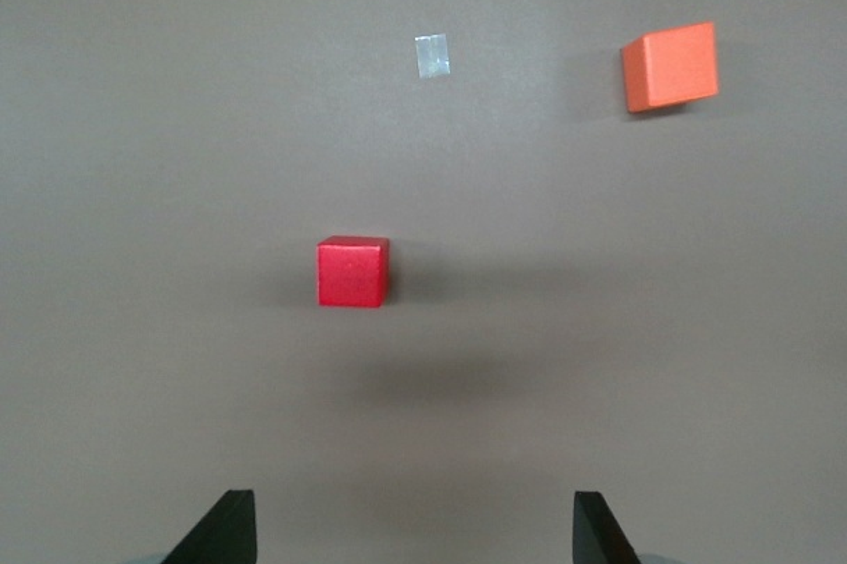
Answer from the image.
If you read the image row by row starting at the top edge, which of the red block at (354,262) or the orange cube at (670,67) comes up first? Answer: the orange cube
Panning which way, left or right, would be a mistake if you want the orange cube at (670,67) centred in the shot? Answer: left
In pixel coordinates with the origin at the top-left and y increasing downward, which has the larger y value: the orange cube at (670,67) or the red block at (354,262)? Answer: the red block
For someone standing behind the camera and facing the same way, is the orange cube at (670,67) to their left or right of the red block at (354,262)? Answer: right
